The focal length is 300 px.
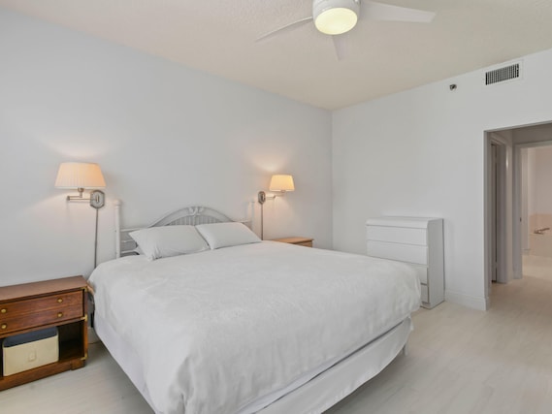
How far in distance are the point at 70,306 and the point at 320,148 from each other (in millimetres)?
3858

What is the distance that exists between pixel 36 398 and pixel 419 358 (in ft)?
8.97

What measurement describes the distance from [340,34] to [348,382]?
7.40 ft

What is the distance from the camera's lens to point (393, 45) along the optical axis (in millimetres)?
2809

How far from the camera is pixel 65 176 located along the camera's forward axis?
2467 mm

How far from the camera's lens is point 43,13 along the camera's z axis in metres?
2.50

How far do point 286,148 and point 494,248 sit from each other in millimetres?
3447

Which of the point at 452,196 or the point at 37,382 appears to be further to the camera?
the point at 452,196

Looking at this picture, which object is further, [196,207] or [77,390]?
[196,207]

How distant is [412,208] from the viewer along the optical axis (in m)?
3.96

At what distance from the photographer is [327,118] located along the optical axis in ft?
16.4

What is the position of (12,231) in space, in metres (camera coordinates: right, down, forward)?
(-2.12, 0.20, 2.48)

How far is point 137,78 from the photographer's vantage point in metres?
3.06

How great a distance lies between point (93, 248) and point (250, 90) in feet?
8.56

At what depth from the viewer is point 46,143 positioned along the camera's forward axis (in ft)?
8.56

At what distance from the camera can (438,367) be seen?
219 centimetres

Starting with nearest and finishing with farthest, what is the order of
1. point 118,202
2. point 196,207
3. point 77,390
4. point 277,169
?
point 77,390 < point 118,202 < point 196,207 < point 277,169

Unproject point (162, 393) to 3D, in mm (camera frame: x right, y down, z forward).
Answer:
(-429, 709, 1149)

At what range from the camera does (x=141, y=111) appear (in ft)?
10.1

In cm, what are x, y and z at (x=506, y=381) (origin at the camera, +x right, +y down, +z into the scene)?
(161, 122, 201)

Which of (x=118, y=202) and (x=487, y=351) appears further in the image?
(x=118, y=202)

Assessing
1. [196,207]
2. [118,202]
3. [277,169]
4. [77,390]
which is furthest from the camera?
[277,169]

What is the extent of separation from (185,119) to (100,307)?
2082mm
